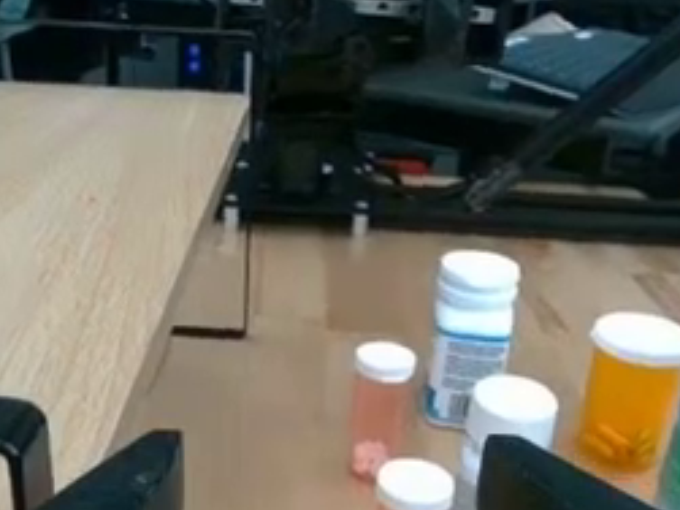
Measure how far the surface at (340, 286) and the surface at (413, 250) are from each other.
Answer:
Around 11.3 cm
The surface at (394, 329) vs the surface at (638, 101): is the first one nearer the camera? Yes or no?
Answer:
Yes
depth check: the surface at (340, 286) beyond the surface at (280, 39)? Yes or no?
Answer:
Yes
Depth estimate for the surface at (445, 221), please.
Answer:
Around 80.2 cm
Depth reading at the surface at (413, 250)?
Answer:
Around 75.6 cm
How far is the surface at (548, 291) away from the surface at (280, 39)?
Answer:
Around 28.4 cm
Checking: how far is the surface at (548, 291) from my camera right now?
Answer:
Around 69.1 cm
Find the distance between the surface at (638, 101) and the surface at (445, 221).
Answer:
Around 20.6 cm
